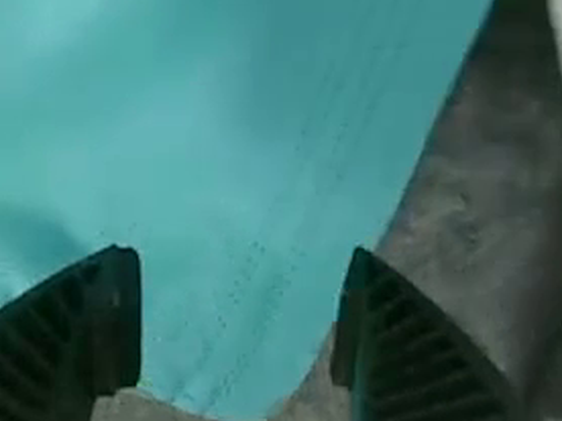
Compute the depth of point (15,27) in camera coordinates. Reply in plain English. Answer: 14.4 centimeters.
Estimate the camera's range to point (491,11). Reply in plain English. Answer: About 15.6 centimeters from the camera.
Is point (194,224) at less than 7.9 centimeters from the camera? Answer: Nope
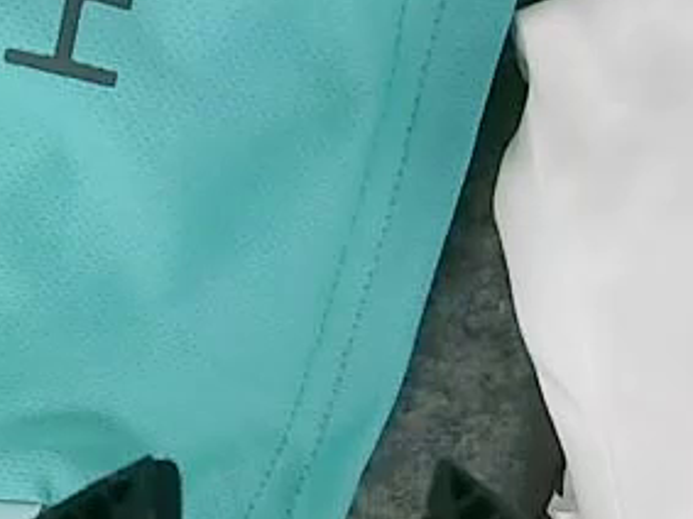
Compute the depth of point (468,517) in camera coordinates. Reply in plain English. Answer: 12.2 centimeters.
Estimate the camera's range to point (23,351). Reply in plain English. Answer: About 20.6 centimeters from the camera.
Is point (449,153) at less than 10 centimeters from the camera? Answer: Nope
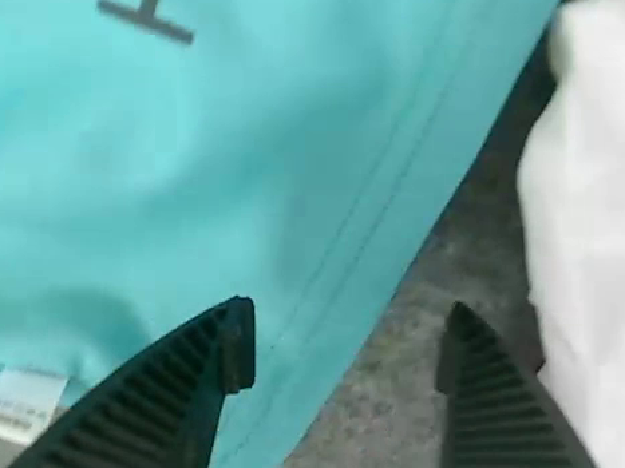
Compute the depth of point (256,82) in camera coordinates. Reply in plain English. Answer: 13.0 centimeters.
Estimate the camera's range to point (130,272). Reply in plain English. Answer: About 14.4 centimeters from the camera.
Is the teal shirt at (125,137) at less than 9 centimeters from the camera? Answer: Nope
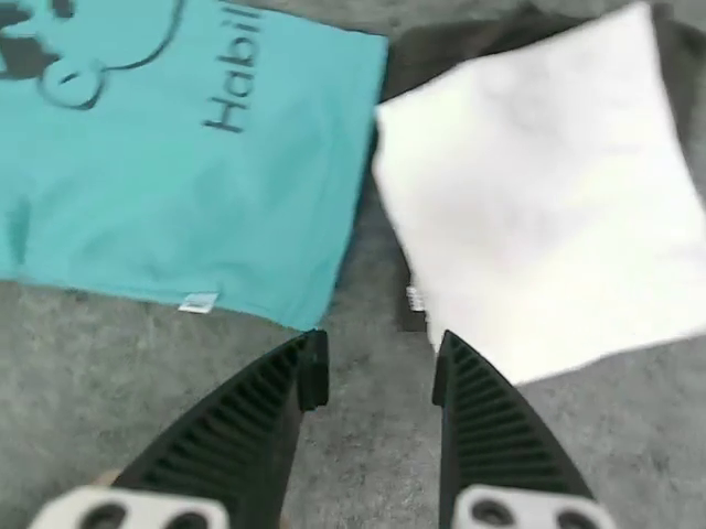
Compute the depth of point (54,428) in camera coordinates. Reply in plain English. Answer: 25.6 centimeters.
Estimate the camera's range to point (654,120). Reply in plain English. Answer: About 26.6 centimeters from the camera.
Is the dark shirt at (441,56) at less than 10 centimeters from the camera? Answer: Nope
